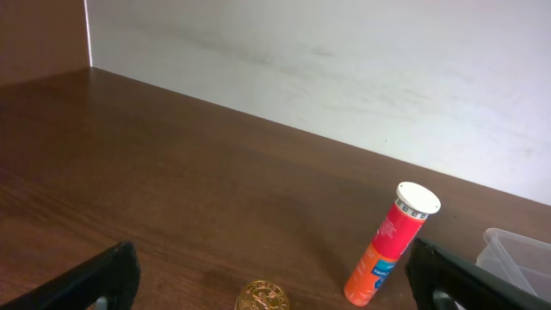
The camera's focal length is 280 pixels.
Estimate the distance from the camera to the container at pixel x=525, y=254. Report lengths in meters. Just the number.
0.274
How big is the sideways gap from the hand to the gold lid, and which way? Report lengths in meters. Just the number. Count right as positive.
-0.012
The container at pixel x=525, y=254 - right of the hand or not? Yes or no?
yes
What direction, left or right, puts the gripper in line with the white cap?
right
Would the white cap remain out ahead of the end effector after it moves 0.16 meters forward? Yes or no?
no
